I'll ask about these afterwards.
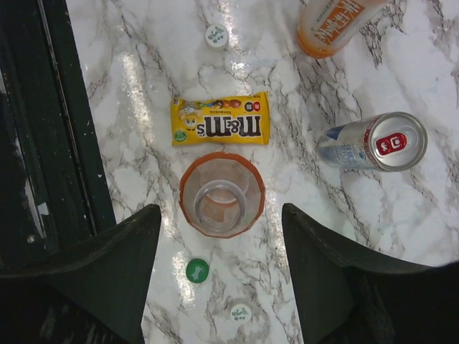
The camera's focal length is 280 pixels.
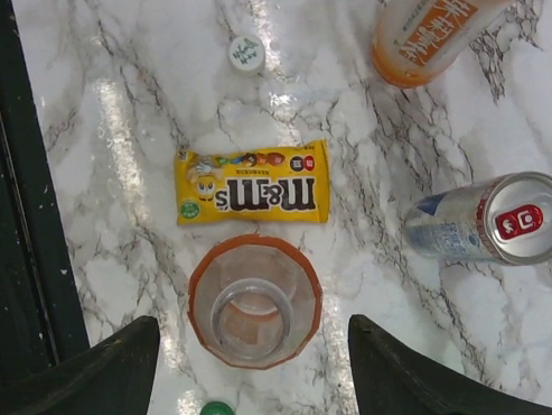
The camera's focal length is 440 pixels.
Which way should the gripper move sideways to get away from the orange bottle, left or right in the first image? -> left
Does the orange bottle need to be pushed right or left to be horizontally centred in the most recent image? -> left
